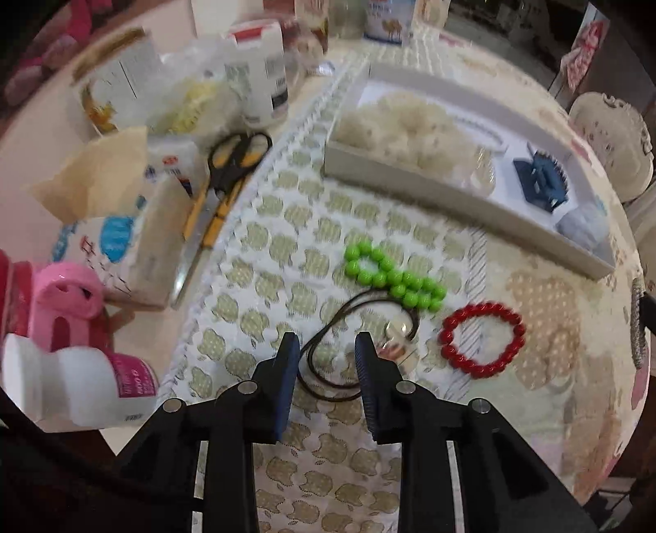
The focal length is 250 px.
The distance between the lens and the spot at pixel (115, 311) is 14.9 centimeters.
Relative to the camera, the spot at pixel (197, 363) sits at a depth of 13.5 centimeters.
Measured from the camera, the spot at pixel (431, 384) is 13.5 centimeters away.
